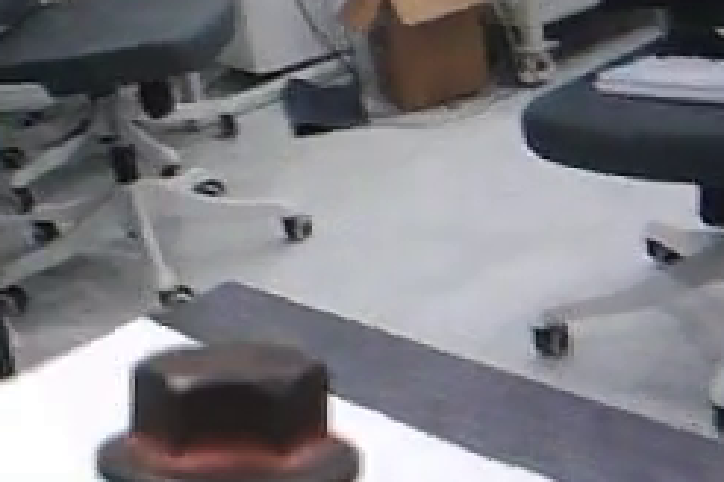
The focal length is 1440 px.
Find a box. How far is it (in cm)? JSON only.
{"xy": [422, 24], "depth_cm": 352.9}
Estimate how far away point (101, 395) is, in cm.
81.6
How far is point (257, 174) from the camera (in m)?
3.441
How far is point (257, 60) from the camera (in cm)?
385.8
